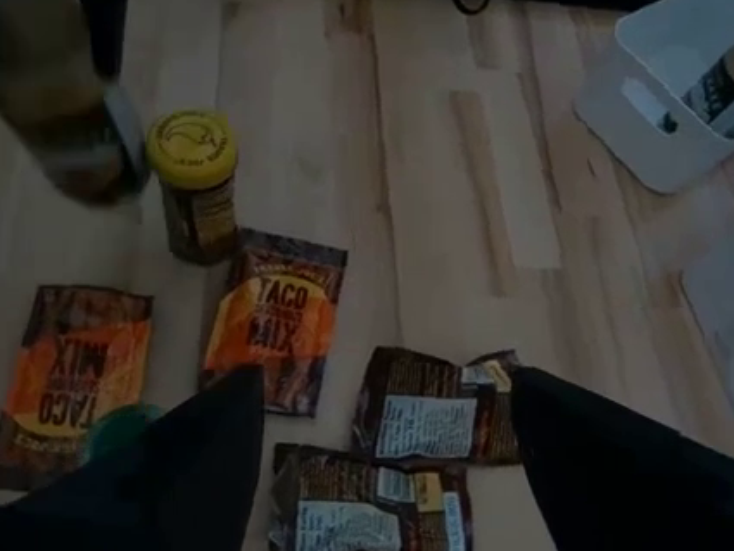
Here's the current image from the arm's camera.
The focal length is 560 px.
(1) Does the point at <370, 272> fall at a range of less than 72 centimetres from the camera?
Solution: yes
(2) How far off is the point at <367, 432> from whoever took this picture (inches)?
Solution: 14.0 inches
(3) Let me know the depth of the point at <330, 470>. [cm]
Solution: 33.7 centimetres
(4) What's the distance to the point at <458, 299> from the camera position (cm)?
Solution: 41.9 centimetres
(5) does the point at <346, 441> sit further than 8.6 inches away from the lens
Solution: yes
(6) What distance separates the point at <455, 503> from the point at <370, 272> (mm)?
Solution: 168 millimetres
